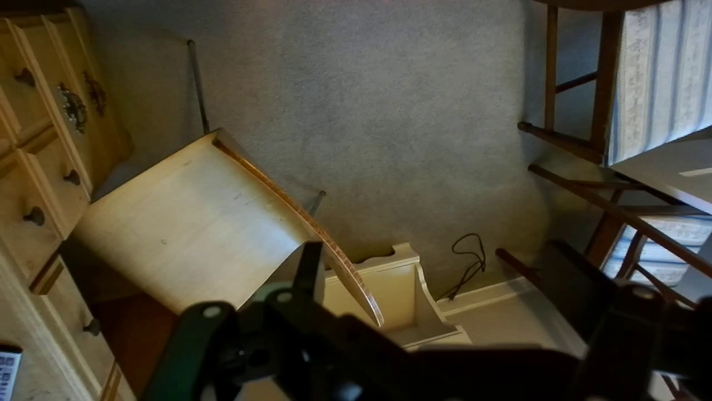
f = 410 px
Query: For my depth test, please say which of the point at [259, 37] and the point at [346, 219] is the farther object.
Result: point at [346, 219]
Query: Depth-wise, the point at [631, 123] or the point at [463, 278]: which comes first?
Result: point at [631, 123]
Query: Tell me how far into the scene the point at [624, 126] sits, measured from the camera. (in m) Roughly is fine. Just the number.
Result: 1.1
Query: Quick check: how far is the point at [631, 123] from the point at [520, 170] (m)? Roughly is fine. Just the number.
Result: 0.5
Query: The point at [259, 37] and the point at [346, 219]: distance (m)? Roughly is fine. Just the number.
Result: 0.7
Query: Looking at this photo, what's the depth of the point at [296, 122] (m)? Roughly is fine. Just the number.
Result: 1.3
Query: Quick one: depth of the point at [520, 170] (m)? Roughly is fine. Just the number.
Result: 1.6
